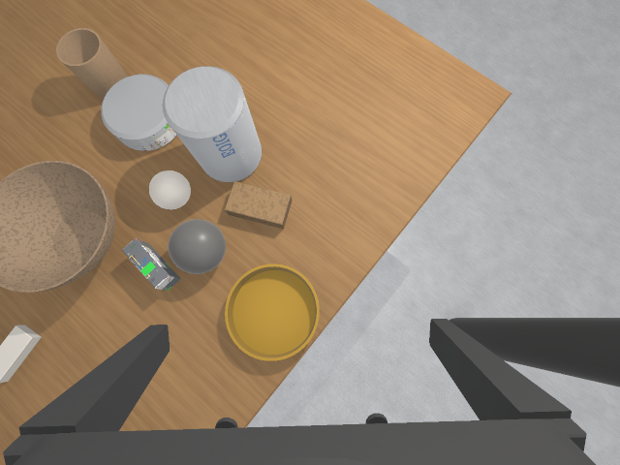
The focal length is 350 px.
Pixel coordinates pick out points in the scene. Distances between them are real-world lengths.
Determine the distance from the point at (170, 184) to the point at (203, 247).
about 8.3cm
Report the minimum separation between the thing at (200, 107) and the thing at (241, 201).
about 0.6cm
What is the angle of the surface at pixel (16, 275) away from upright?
about 25°
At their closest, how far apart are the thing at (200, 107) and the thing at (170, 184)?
about 2.1cm
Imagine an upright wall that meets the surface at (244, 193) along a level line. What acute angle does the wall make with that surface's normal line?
about 0°
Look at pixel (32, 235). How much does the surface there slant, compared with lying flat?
about 53°
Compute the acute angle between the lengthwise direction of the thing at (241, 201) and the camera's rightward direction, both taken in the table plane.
about 15°
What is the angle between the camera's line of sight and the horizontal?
about 76°
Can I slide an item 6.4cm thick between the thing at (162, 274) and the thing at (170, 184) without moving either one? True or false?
false
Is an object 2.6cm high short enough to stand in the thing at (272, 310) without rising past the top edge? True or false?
false
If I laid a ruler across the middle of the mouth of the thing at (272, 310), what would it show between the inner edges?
about 9.1cm
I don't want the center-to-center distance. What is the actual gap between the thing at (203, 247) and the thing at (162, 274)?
about 1.1cm
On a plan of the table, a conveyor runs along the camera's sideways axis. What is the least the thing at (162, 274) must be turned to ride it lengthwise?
about 45°
